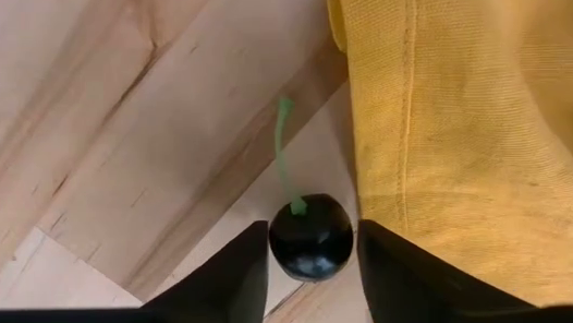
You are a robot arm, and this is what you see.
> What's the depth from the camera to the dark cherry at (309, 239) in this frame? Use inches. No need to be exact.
roughly 4 in
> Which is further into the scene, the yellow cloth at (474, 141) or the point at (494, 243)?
the point at (494, 243)
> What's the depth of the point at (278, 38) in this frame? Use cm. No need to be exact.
roughly 10 cm
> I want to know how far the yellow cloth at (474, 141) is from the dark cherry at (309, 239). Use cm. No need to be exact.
roughly 5 cm
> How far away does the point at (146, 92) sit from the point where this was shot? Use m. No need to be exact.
roughly 0.11 m
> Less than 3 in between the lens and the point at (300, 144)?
no
